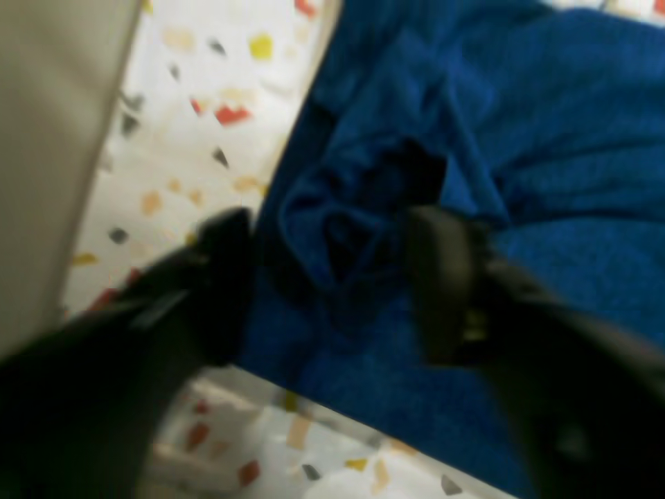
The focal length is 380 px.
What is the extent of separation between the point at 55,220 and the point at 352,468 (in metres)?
0.18

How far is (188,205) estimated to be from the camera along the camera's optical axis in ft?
0.57

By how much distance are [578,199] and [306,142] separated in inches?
4.64

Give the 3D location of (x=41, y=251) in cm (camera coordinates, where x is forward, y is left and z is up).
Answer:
(18.7, 14.4, -0.1)

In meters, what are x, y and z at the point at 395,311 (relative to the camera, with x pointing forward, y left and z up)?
(0.167, -0.028, -0.028)

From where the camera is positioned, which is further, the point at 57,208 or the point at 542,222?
the point at 57,208

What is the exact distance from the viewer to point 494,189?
0.15 metres

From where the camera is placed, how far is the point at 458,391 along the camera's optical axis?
0.17 m

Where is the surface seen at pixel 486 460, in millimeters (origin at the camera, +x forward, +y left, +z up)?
(167, -70, -95)

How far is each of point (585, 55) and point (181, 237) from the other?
0.621ft

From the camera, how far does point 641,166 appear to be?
0.15 meters

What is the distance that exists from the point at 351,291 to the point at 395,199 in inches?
1.75

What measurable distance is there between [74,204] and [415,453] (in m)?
0.20

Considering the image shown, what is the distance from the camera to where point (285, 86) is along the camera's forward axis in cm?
17.2

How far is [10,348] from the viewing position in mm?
190

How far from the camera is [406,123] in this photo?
0.15 meters

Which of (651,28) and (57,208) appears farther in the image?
(57,208)

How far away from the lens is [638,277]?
15.4cm

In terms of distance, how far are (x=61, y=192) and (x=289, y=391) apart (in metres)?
0.15

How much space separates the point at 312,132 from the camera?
171 millimetres
